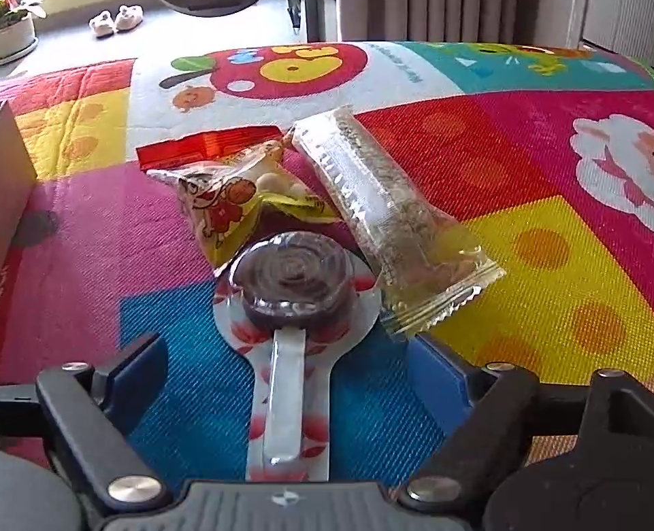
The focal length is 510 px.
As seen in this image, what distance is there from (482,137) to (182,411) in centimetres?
20.0

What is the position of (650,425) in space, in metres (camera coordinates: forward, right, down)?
(0.074, 0.058, 0.030)

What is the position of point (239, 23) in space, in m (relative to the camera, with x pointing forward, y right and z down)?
(1.819, -0.336, -0.956)

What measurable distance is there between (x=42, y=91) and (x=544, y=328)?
1.214ft

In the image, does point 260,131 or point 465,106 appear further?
point 465,106

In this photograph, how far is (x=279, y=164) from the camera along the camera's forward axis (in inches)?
8.32

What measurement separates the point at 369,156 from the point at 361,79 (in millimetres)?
120

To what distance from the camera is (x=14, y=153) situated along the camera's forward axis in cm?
22.1

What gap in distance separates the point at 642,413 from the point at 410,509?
51mm

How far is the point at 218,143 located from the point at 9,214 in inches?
4.35

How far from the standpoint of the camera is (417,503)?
58 millimetres

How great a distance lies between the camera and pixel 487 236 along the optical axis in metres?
0.21

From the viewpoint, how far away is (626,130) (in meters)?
0.27

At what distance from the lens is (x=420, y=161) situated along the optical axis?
243 millimetres

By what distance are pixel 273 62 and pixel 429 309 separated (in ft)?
0.76

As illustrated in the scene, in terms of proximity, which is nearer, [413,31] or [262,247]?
[262,247]

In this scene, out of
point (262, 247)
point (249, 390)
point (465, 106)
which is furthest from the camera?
point (465, 106)

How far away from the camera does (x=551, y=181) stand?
0.23 m

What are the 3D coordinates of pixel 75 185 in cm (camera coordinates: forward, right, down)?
(24.2, -13.2, -4.1)

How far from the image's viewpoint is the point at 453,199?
223 mm

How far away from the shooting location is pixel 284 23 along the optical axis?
1761 mm

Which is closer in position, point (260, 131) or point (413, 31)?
point (260, 131)

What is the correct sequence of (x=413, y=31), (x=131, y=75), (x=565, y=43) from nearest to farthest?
(x=131, y=75) → (x=565, y=43) → (x=413, y=31)
